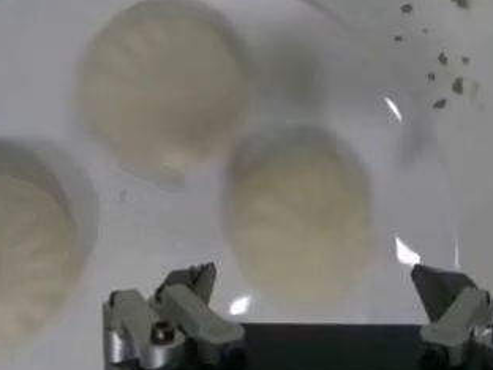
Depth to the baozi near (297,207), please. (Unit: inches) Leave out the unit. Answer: 11.6
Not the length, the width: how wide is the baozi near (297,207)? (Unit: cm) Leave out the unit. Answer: 8.5
